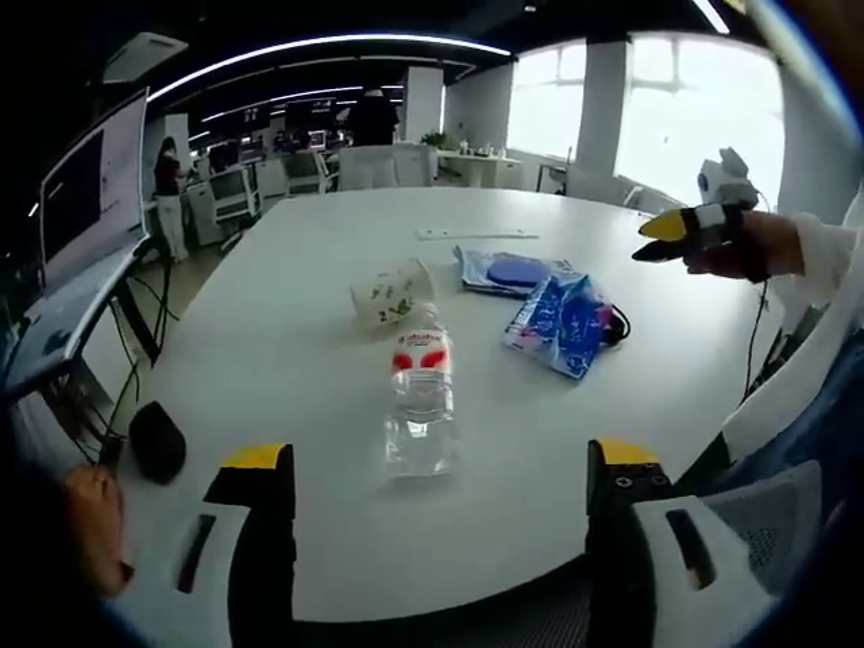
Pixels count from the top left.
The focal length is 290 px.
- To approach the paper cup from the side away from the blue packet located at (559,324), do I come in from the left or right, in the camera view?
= left
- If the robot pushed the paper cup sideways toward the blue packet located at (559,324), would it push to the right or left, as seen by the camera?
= right
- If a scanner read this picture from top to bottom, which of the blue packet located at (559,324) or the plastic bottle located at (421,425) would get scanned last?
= the plastic bottle
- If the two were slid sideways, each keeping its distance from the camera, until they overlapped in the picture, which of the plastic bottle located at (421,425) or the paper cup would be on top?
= the plastic bottle
